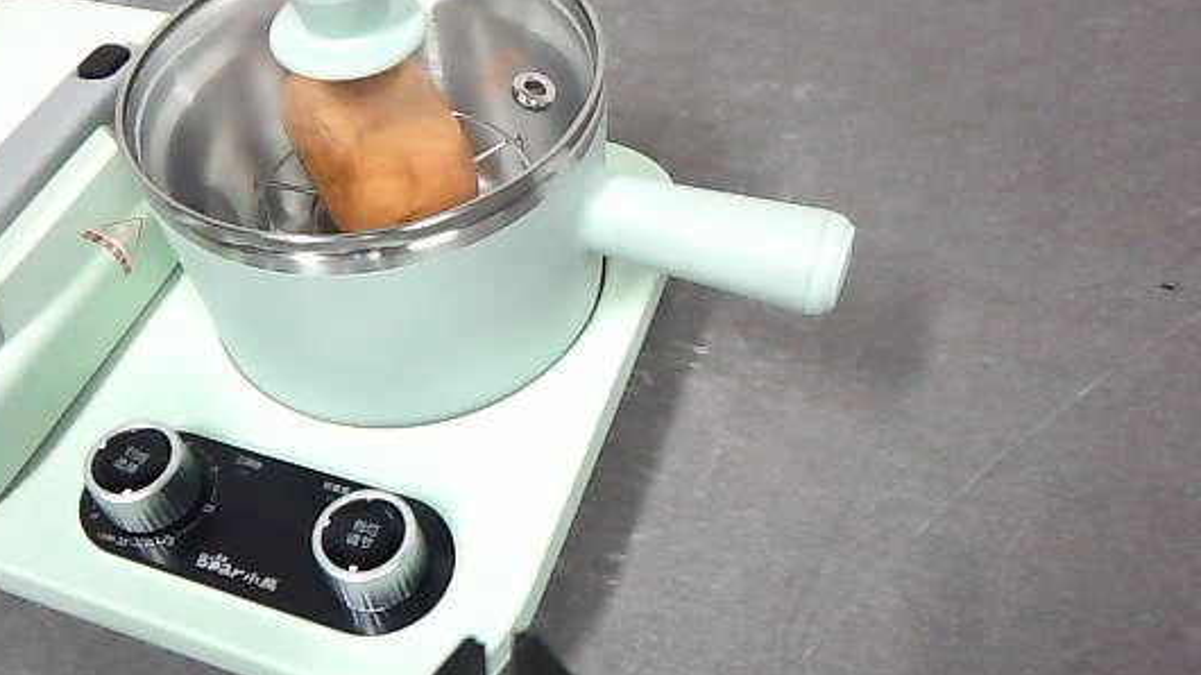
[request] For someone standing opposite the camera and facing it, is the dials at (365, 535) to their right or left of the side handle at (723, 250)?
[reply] Right
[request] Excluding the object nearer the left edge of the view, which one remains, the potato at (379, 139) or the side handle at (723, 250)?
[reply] The side handle
